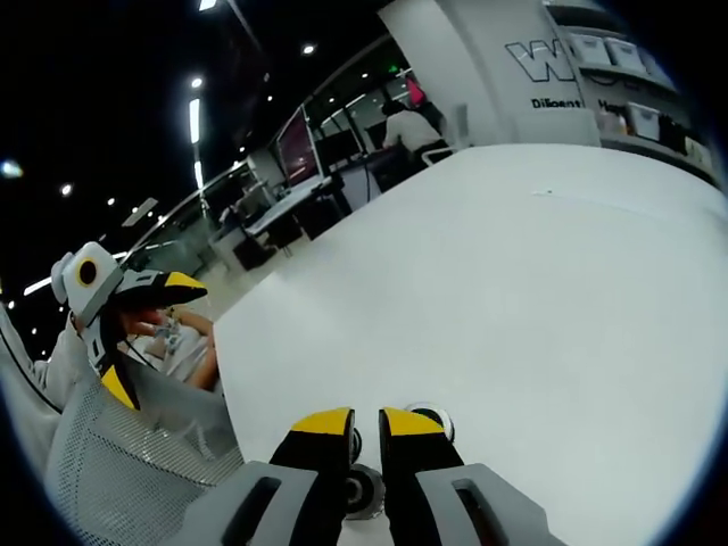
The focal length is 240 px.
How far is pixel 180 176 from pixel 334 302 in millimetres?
4860

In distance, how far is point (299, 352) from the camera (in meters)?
0.27

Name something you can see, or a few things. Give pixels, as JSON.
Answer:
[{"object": "wall lettering", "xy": [545, 59]}]

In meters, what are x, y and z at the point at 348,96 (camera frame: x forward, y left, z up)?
(3.048, 0.308, 3.223)

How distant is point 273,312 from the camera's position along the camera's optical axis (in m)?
0.38

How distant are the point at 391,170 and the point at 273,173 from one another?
3.75 metres

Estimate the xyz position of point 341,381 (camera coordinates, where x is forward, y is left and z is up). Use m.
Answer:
(0.215, 0.024, -0.087)

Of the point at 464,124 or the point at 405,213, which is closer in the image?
the point at 405,213

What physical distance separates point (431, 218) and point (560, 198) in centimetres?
25.0

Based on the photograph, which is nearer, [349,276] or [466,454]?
[466,454]

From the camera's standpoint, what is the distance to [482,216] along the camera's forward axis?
35.0 centimetres

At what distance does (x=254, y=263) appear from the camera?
10.956 ft

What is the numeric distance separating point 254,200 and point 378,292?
153.58 inches

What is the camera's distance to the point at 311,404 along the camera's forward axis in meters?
0.20

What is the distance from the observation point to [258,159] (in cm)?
424.9

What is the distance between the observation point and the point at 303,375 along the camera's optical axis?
239 mm

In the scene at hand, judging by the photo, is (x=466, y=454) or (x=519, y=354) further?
(x=519, y=354)

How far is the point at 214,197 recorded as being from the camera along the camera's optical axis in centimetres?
257.6
